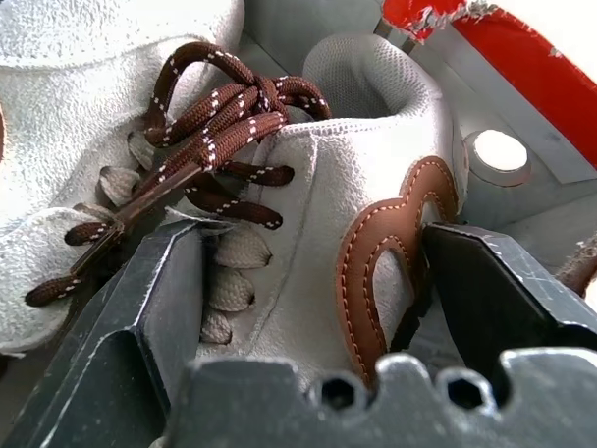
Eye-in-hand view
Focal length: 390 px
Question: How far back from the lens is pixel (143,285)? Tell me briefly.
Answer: Maybe 6.5 cm.

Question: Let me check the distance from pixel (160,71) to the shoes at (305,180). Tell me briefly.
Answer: I get 4.5 cm.

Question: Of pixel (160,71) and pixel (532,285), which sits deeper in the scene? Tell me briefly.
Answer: Pixel (160,71), I'd say.

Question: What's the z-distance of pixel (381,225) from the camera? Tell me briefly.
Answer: The camera is 9.1 cm from pixel (381,225).

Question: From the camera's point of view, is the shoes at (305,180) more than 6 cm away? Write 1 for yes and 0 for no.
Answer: 1

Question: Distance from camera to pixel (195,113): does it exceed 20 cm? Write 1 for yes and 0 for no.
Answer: 0

